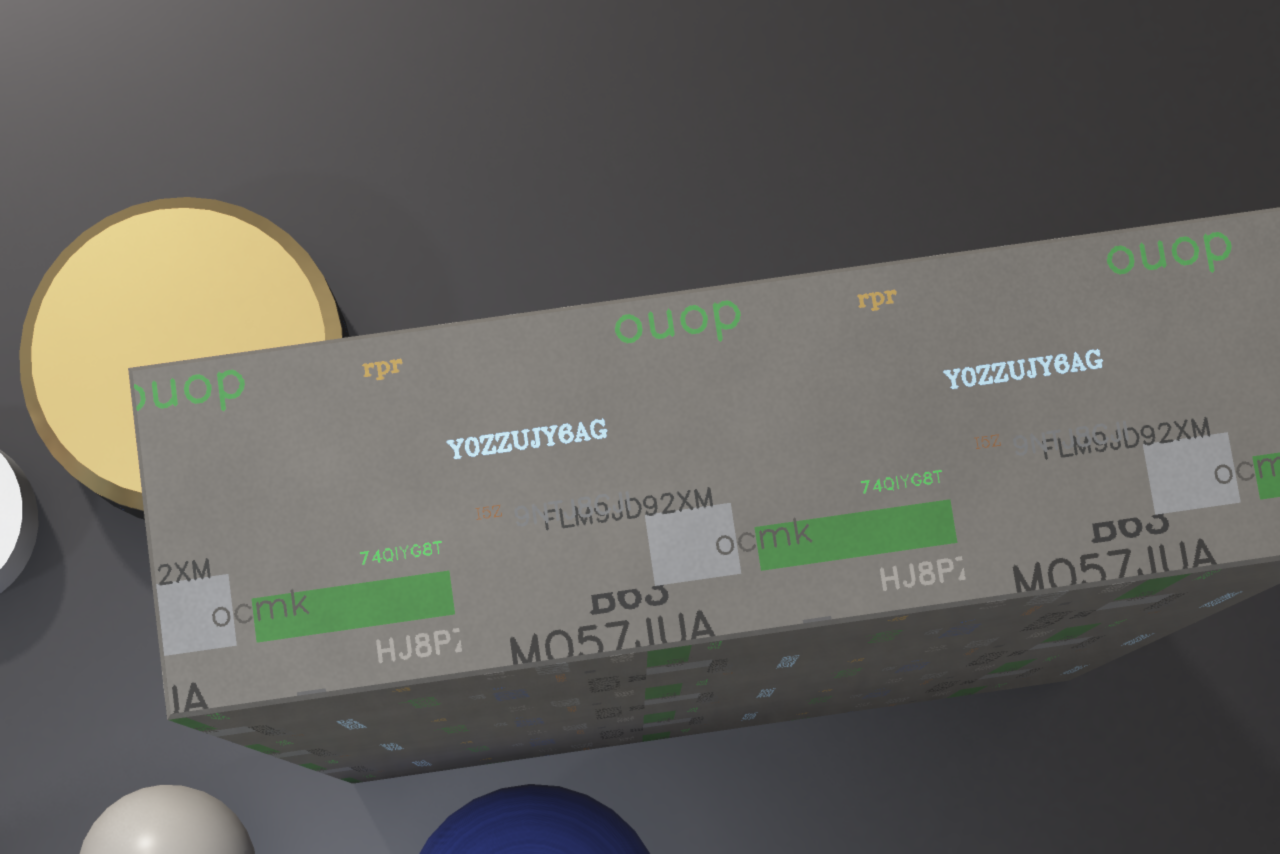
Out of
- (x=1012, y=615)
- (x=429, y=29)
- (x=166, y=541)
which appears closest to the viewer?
(x=166, y=541)

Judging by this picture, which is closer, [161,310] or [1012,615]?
[1012,615]

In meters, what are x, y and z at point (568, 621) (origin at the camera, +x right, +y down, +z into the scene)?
(-0.012, 0.031, 0.421)

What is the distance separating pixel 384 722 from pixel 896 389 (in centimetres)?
12.8

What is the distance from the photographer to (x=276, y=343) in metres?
0.68

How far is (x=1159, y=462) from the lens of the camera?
0.43 m

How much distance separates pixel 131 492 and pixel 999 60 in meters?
0.27

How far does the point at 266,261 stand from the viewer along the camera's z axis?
0.68 m

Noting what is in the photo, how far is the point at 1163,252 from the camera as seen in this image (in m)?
0.43

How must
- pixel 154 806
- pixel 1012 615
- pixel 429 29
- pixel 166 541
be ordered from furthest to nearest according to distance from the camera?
1. pixel 429 29
2. pixel 154 806
3. pixel 1012 615
4. pixel 166 541

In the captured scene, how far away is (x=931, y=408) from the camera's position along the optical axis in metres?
0.43

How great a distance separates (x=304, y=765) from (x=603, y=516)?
7.40 inches

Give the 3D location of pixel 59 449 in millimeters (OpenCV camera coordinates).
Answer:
(-151, 6, 677)

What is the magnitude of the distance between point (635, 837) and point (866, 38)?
9.27 inches

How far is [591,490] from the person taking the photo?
0.42m

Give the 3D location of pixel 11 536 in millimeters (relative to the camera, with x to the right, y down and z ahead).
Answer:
(-166, 29, 688)

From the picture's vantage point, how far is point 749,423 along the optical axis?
427mm

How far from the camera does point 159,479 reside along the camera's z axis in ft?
1.39

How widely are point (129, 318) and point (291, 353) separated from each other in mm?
265

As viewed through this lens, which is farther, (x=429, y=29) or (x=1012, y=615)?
(x=429, y=29)

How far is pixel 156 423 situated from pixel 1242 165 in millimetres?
395

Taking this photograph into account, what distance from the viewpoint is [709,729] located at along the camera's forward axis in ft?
2.24
